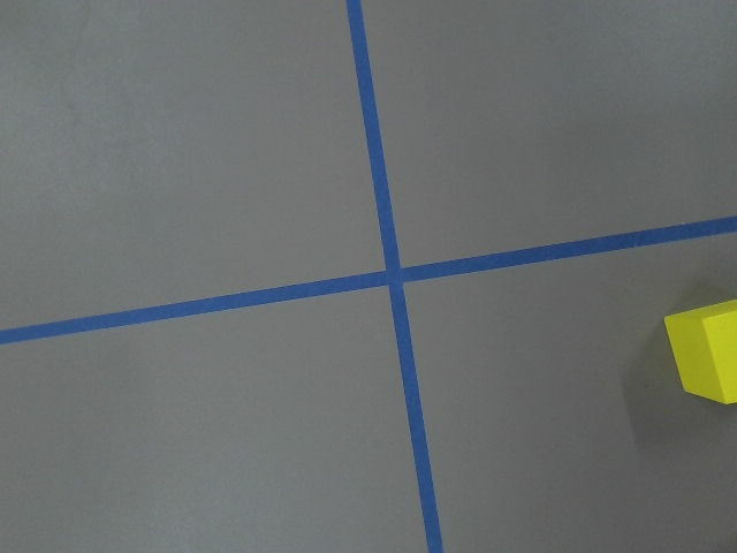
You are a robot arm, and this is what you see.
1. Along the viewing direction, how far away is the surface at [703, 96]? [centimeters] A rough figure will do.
35
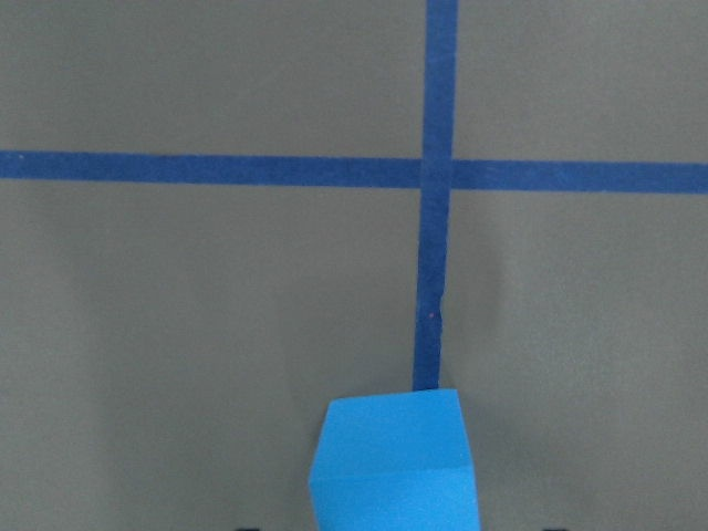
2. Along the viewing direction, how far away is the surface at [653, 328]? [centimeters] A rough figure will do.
18
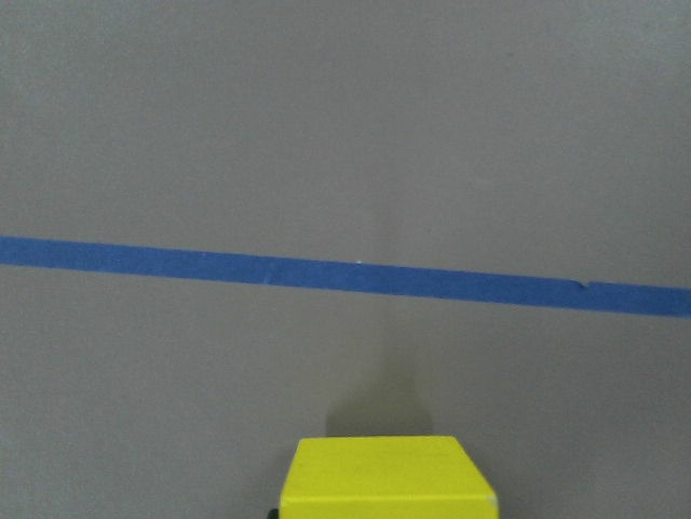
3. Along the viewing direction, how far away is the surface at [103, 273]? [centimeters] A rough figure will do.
20
